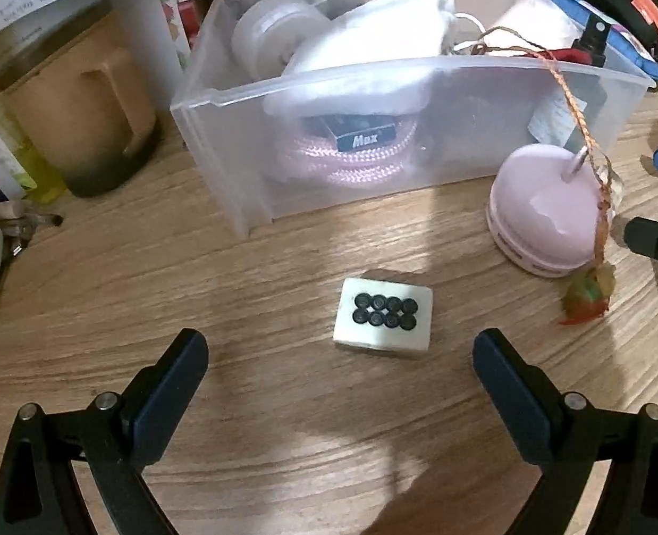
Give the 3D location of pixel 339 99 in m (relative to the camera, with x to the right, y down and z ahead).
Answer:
(0.003, -0.056, 0.098)

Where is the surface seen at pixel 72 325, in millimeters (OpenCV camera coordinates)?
(-141, 35, 136)

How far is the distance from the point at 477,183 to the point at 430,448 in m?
0.131

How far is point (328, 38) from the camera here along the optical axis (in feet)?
0.349

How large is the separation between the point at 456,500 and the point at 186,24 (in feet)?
1.005

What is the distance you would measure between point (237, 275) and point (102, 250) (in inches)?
3.66

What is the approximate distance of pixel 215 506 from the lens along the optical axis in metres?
0.096

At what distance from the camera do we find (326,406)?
0.114 meters

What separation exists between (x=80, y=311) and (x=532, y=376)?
0.203m

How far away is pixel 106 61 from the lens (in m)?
0.102

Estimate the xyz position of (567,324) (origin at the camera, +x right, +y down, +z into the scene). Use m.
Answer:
(0.105, 0.028, 0.115)

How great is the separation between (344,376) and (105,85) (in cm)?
18.6

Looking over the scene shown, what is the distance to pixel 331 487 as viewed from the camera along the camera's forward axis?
0.323 ft

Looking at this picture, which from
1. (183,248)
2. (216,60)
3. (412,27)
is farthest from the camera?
(183,248)

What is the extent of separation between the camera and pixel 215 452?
10.7 cm

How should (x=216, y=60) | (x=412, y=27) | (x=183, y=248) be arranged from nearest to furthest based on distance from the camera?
(x=412, y=27) < (x=216, y=60) < (x=183, y=248)

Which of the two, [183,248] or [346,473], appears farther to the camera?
[183,248]

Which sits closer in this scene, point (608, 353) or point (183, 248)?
point (608, 353)

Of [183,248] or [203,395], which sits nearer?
[203,395]

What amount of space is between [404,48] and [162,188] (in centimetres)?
15.3

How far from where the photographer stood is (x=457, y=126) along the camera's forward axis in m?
0.122

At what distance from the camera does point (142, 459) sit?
0.196ft

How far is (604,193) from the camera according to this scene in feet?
0.308
